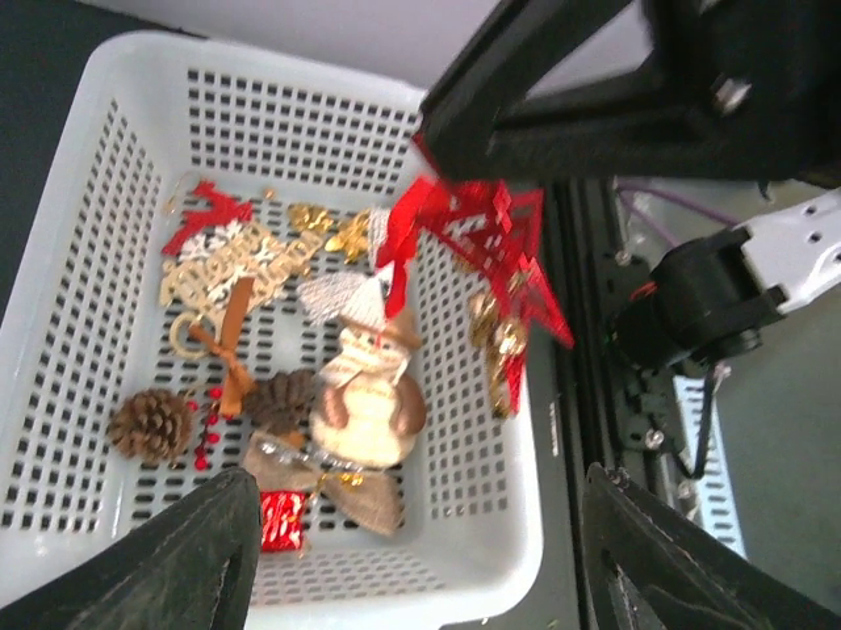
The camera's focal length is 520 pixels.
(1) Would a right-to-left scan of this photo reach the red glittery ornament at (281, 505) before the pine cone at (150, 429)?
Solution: Yes
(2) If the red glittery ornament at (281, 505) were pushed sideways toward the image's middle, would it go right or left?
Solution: Right
